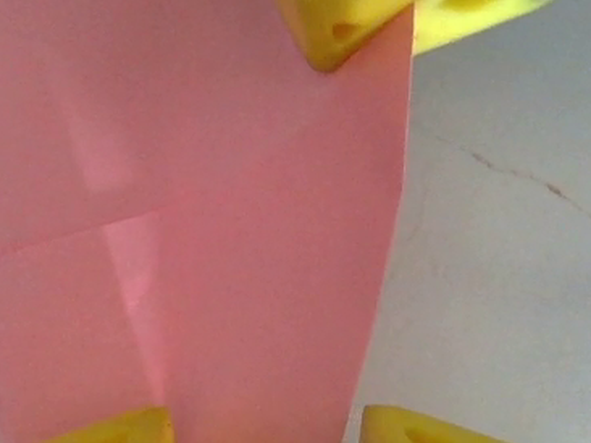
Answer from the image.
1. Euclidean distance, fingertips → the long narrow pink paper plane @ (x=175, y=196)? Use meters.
0.047m
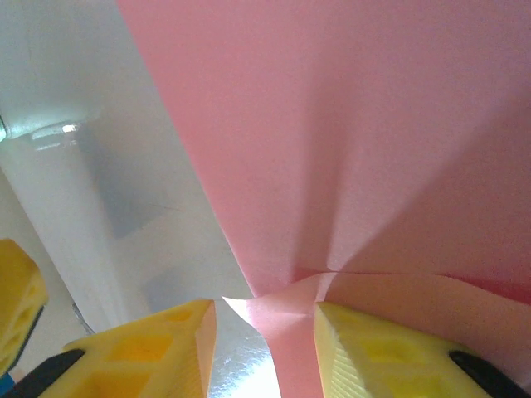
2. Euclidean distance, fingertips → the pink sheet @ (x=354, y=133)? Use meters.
0.059m
